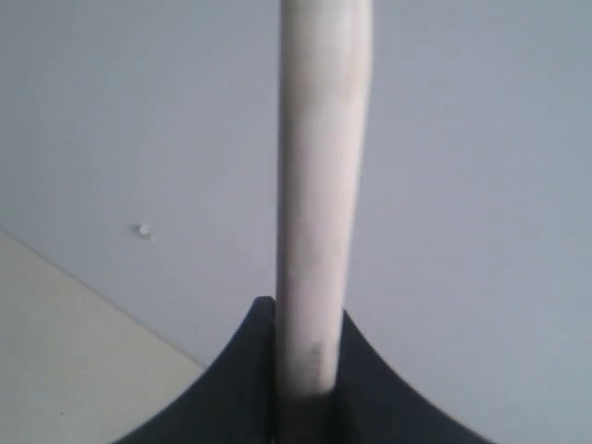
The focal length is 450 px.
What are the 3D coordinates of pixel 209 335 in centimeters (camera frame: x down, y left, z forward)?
(14.0, 9.1, 48.8)

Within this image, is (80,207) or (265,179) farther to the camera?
(80,207)

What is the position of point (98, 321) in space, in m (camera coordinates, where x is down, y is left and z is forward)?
(0.133, 0.223, 0.522)

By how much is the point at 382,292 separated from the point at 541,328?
105mm

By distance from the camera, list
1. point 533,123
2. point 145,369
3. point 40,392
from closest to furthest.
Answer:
point 533,123 < point 40,392 < point 145,369

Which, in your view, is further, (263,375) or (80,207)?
(80,207)

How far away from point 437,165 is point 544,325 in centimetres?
12.4

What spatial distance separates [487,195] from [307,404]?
222 millimetres

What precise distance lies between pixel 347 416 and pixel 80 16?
0.408m

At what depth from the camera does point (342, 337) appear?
9.4 cm

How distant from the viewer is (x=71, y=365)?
0.471 meters

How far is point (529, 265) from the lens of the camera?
0.278 m

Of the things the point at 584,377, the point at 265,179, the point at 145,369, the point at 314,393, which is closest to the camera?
the point at 314,393

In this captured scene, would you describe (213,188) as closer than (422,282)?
No

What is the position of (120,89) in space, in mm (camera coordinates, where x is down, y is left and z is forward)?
(-99, 151, 397)

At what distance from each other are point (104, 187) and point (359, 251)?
0.277 metres

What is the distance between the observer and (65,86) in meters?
0.427

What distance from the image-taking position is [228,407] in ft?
0.232

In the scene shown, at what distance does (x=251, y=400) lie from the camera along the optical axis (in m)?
0.073

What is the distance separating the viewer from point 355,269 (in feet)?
1.134

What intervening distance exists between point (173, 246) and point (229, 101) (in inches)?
6.88

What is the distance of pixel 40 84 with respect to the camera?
0.442 metres

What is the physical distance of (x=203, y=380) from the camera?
7.9cm
